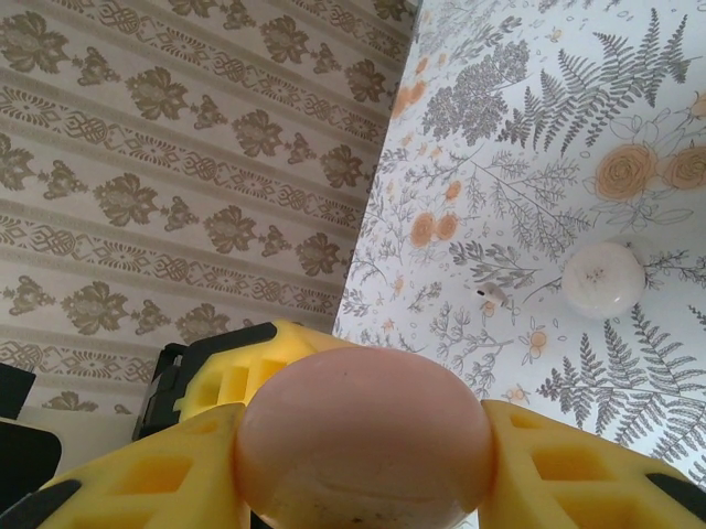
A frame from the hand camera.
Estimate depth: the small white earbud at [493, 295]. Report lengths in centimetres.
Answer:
36.3cm
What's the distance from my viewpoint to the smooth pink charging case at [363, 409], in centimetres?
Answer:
6.9cm
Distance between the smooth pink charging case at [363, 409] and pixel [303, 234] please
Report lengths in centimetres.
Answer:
59.5cm
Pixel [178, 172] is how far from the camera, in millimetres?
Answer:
566mm
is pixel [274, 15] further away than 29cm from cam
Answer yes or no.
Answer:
yes
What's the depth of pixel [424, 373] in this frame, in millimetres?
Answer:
74mm
